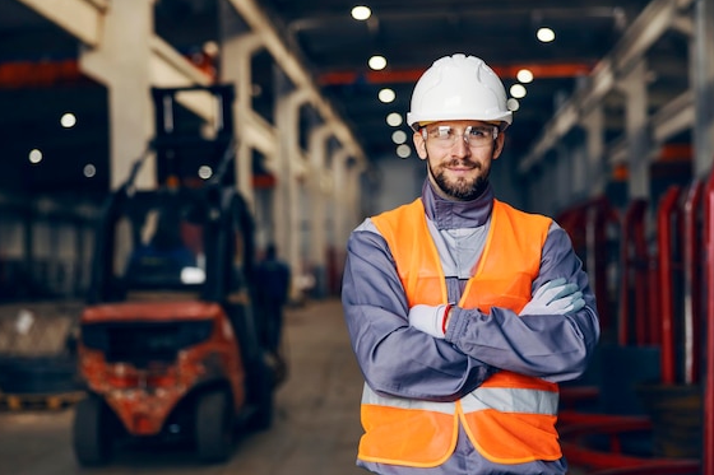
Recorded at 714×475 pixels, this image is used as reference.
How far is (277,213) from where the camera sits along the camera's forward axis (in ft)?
91.1

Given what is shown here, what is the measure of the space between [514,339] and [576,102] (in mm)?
27356

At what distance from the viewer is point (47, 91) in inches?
700

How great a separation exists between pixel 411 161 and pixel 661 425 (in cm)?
3946

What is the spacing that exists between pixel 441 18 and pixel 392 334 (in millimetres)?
11759

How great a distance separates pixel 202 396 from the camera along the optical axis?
7459 millimetres

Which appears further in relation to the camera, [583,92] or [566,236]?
[583,92]

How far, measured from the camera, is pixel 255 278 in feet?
29.9

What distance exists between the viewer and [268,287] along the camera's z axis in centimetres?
1221

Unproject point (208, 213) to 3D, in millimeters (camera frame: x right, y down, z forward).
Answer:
(-1199, -196, 7653)

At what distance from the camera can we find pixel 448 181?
8.57 feet

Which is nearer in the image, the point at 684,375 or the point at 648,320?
the point at 684,375

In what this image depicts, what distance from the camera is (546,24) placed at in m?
14.7

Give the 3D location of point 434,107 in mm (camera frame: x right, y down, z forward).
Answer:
(219, -369, 2694)

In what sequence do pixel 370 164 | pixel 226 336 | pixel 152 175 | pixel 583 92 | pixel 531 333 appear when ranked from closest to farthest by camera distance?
pixel 531 333, pixel 226 336, pixel 152 175, pixel 583 92, pixel 370 164

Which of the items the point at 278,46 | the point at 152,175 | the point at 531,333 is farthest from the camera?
the point at 278,46

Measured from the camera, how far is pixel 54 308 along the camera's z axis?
2909 cm

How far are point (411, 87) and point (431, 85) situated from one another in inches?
159

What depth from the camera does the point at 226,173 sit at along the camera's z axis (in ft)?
29.3

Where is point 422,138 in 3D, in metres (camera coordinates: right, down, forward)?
(0.19, -0.29, 2.78)

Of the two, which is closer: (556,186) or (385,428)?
(385,428)

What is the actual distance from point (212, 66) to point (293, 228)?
632 centimetres

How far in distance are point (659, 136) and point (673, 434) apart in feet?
61.9
